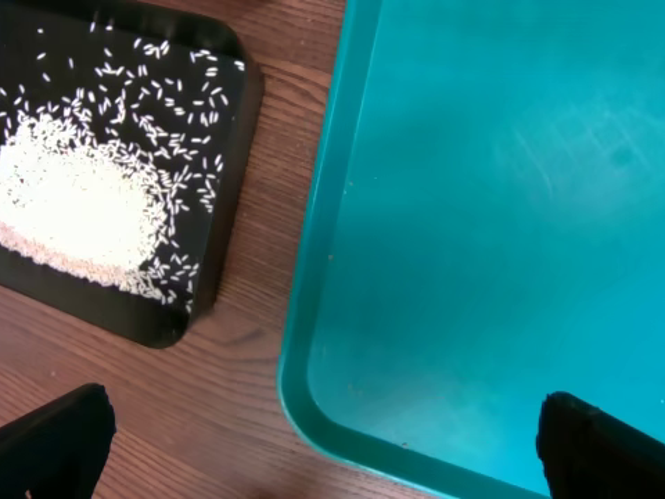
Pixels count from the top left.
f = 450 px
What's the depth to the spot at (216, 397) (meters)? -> 0.309
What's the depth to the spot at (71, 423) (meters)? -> 0.079
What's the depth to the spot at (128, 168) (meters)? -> 0.297
